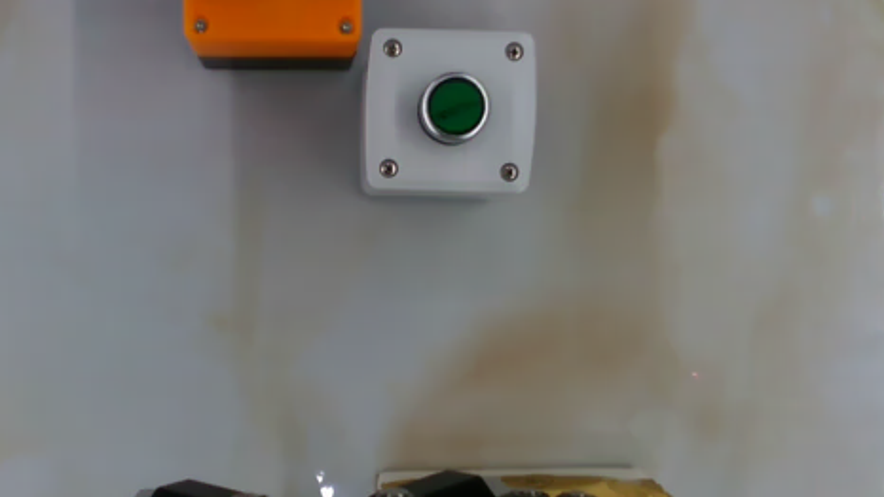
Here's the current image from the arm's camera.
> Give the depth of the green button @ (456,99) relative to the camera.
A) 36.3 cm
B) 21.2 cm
A) 36.3 cm
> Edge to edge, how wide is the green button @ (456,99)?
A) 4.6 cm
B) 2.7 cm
B) 2.7 cm
